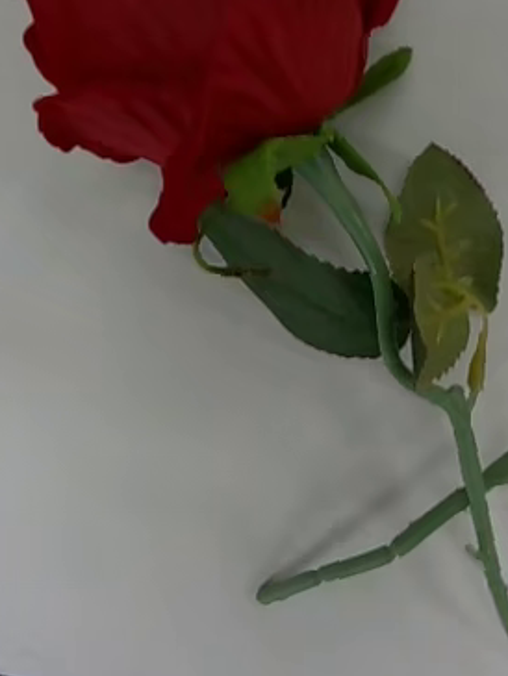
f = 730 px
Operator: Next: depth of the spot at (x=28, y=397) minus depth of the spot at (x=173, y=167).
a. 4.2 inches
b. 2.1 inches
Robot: a
